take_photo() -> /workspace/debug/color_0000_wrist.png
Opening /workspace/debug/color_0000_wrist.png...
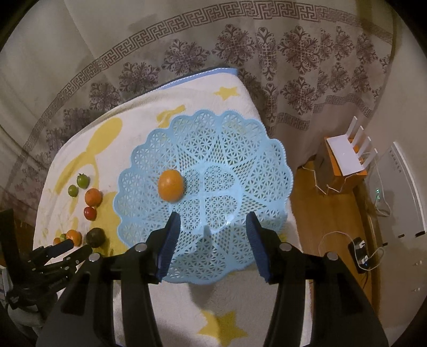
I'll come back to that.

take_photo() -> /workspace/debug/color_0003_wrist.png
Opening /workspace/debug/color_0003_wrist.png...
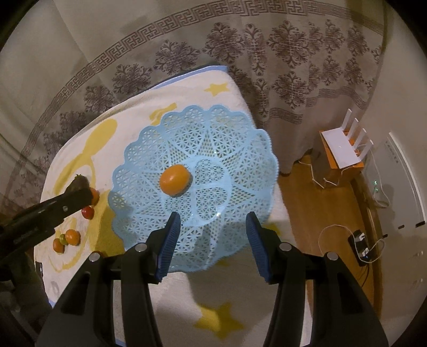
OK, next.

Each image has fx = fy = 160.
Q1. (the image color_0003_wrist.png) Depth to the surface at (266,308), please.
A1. 0.134 m

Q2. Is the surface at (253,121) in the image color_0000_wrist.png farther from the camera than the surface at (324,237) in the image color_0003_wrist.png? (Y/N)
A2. N

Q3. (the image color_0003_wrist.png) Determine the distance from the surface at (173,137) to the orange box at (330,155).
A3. 0.756 m

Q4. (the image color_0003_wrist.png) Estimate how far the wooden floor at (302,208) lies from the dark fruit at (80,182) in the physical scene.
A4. 0.933 m

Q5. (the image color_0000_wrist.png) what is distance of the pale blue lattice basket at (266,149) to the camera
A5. 0.183 m

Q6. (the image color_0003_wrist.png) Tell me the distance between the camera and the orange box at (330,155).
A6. 0.647 m

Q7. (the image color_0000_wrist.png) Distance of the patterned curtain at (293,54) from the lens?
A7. 0.312 m

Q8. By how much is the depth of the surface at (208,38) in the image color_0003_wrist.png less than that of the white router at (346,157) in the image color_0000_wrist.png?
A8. 0.260 m

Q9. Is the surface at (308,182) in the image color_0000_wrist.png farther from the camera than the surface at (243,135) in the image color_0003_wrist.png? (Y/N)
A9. Y

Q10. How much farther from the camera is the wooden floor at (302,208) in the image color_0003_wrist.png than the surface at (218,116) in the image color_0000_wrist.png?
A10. 0.576 m

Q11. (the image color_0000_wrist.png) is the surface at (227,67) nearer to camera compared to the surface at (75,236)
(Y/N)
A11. N

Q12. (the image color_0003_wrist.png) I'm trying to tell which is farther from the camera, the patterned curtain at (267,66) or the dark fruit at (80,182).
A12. the patterned curtain

